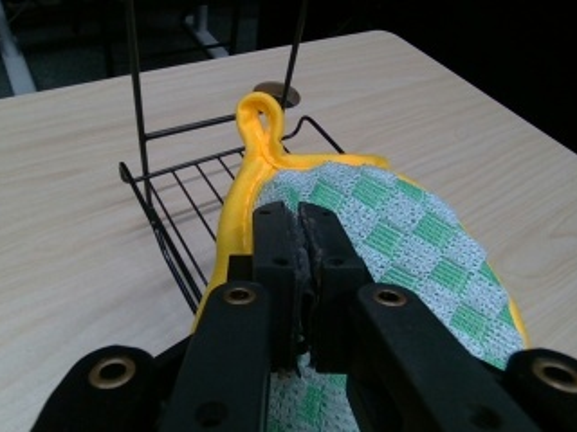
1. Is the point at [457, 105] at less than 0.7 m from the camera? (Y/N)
Y
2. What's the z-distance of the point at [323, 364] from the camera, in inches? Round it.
3
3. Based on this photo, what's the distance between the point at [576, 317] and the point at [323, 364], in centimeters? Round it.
29
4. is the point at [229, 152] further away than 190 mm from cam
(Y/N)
Y
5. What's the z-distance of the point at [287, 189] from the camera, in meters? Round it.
0.14
